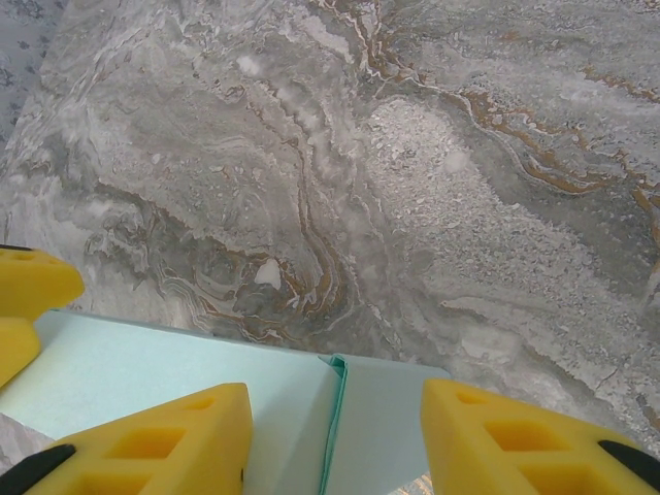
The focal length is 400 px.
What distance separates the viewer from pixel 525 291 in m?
0.176

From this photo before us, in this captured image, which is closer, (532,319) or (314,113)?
(532,319)

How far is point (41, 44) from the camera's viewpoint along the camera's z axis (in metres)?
0.616

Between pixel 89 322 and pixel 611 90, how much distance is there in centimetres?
24.3

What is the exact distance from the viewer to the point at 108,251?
0.350m

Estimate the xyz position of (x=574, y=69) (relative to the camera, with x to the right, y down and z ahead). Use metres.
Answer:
(0.117, -0.086, 0.191)

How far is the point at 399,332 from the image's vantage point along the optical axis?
0.654 ft

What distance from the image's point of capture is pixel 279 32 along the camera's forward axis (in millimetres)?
313

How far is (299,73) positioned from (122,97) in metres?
0.236

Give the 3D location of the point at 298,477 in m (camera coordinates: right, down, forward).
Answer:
(-0.007, 0.050, 0.087)

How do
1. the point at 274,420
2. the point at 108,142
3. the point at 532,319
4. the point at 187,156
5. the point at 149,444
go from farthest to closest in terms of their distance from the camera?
the point at 108,142
the point at 187,156
the point at 532,319
the point at 274,420
the point at 149,444

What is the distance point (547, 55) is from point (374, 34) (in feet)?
0.361

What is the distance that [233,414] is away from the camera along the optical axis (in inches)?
3.18

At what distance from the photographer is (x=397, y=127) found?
9.19 inches

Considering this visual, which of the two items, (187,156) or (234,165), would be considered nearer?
(234,165)

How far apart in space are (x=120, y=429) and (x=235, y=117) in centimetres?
27.9

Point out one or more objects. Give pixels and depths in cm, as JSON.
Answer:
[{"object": "box", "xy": [156, 366], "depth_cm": 12.2}]

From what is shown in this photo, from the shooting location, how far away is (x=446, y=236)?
0.660ft
